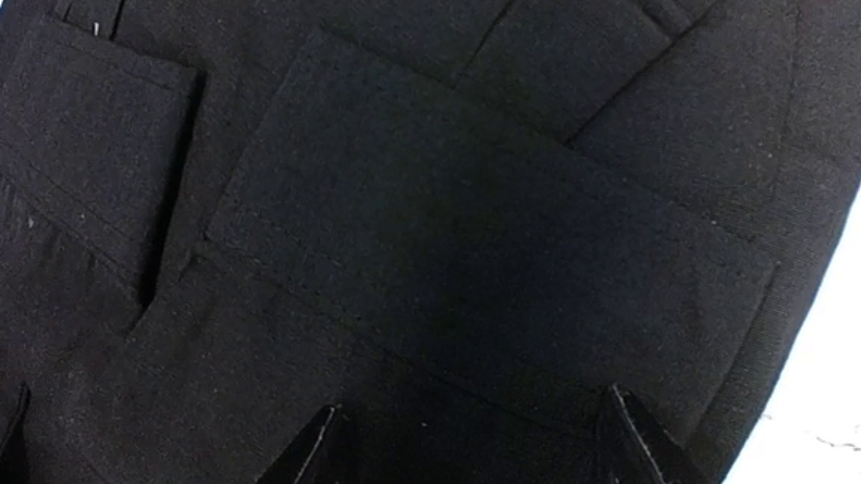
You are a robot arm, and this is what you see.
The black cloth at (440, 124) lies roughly 64 millimetres from the fingertips.
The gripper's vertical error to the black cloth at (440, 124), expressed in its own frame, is 48 millimetres up.
